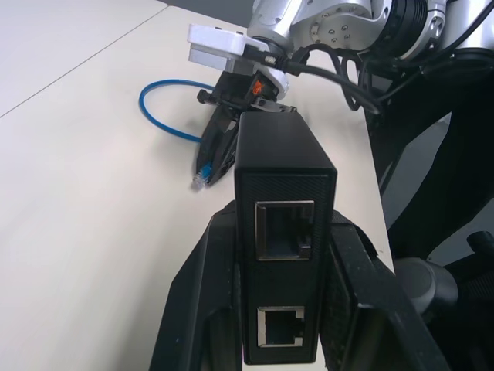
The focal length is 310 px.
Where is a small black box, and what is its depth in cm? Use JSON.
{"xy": [285, 233], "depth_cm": 6.5}
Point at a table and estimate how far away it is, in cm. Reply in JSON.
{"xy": [76, 233], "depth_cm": 21.3}
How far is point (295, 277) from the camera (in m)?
0.068
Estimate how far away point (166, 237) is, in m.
0.227
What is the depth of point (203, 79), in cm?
39.3
